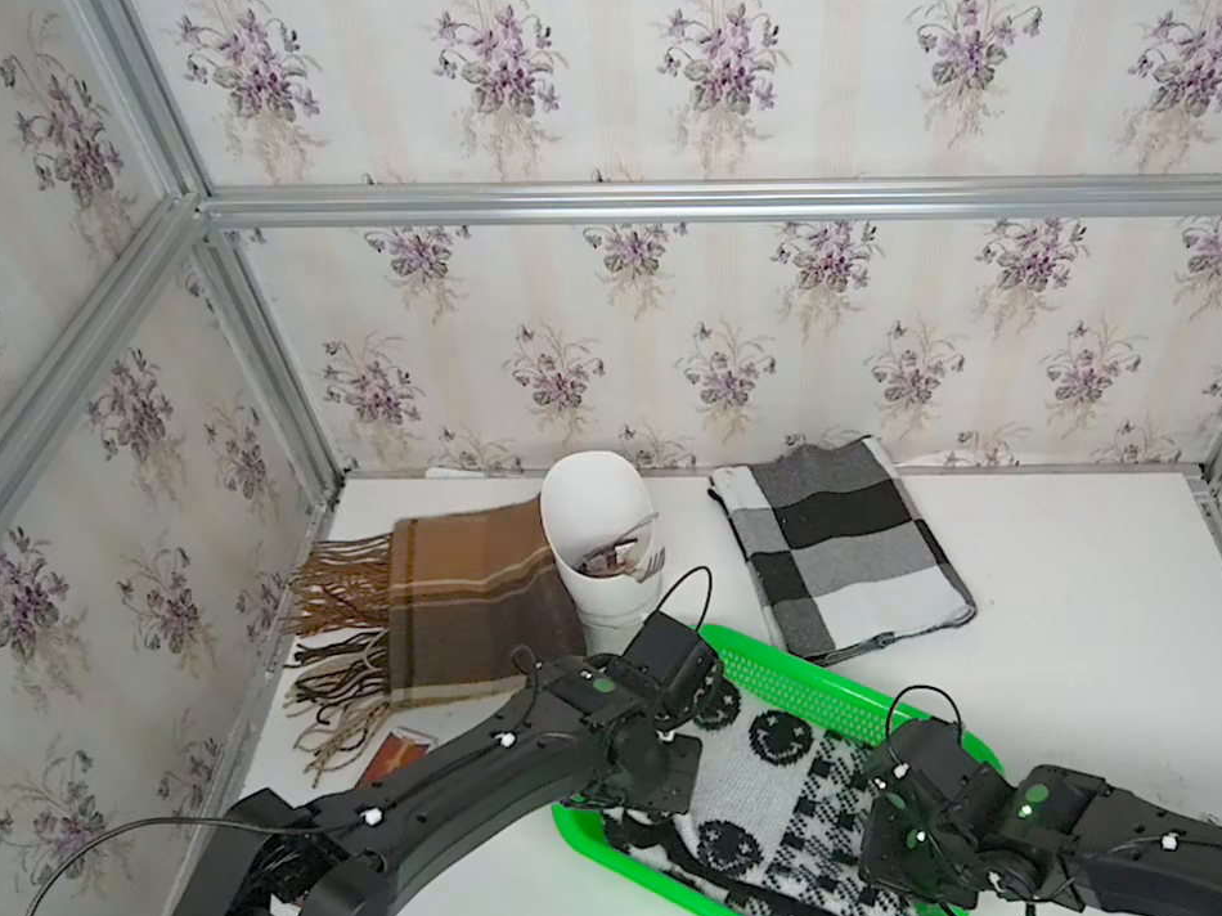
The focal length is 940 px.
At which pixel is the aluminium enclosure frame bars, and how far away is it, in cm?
(218, 207), 95.5 cm
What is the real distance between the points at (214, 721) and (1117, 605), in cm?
102.1
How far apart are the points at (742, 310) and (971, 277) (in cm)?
26.4
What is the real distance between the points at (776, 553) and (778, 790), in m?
0.319
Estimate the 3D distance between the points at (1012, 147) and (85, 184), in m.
0.869
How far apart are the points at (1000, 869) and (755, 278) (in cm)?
71.3
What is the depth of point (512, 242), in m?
1.031
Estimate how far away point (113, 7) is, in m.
0.808
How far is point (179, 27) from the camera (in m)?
0.849
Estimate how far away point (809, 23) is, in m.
0.874
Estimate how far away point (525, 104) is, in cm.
92.0
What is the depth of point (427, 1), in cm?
84.5
